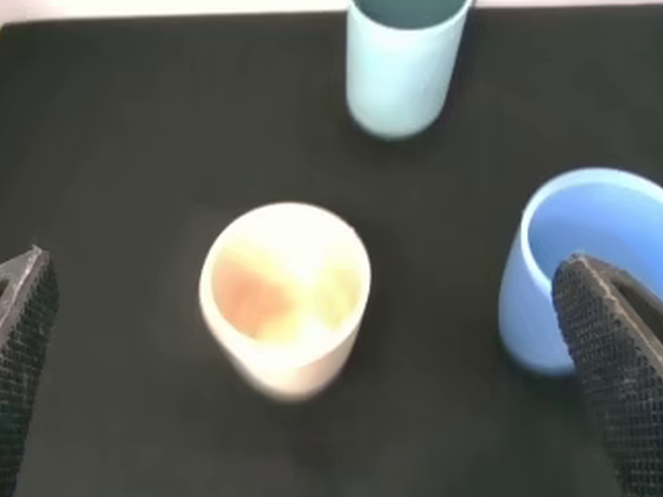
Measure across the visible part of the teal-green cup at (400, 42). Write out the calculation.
True span ~ 6.7 cm
Edges: (347, 27), (454, 57)
Span in pixels = sqrt((454 - 347)**2 + (57 - 27)**2) = 111 px
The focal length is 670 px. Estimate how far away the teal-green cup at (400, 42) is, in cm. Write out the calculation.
Distance from the camera = focal length * true span / span in pixels = 670 * 6.7 / 111 = 40.4 cm
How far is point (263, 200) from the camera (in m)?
0.455
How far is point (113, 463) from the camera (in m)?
0.388
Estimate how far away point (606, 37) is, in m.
0.473
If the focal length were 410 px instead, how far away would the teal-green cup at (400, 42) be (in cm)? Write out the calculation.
Distance from the camera = focal length * true span / span in pixels = 410 * 6.7 / 111 = 24.7 cm
